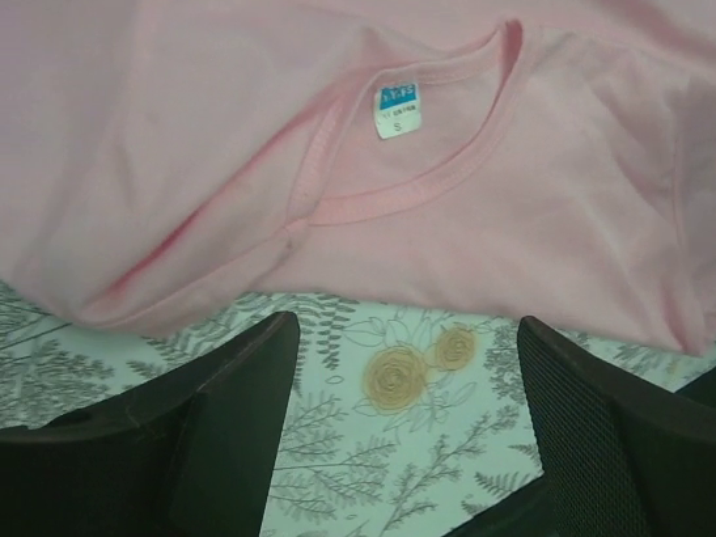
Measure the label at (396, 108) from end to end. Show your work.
Real size ≈ 2.5 cm
Edges: (394, 87), (400, 133)
Size in pixels = √((400 - 394)² + (133 - 87)²) = 46 px
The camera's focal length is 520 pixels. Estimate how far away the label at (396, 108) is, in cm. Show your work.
Depth = focal length × real size / size in pixels = 520 × 2.5 / 46 = 28.3 cm
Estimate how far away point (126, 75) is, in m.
0.222
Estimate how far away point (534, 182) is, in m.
0.318
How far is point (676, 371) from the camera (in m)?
0.397
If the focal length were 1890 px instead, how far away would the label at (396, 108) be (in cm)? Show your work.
Depth = focal length × real size / size in pixels = 1890 × 2.5 / 46 = 102.7 cm
